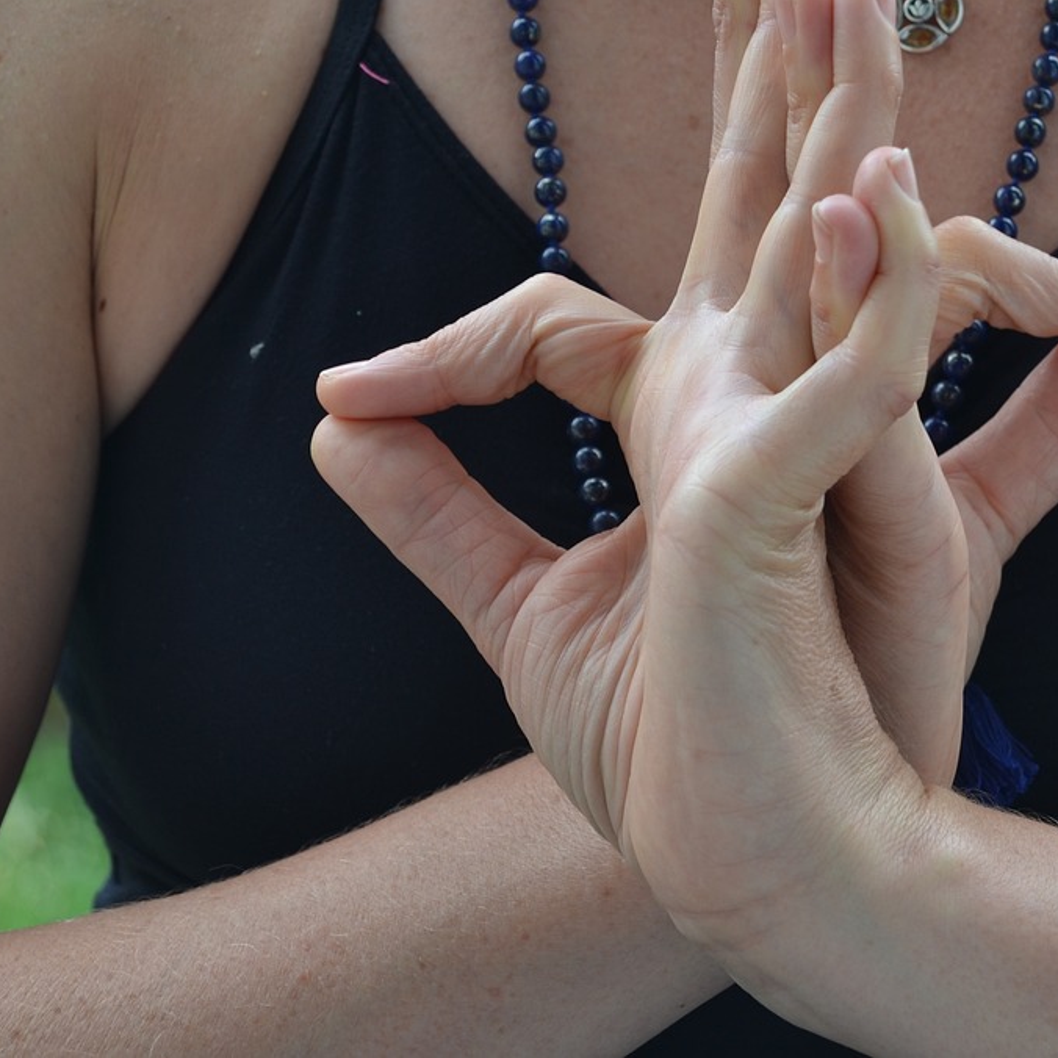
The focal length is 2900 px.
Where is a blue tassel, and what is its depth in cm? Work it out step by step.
Pixel: (989, 756)
Endpoints: (971, 684), (1007, 806)
Apparent size = sqrt((1007 - 971)^2 + (806 - 684)^2) = 127 px
Real size ≈ 2.6 cm
Depth = focal length * real size / apparent size = 2900 * 2.6 / 127 = 59.4 cm
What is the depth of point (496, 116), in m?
0.624
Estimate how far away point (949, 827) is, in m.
0.537
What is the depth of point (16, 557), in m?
0.600
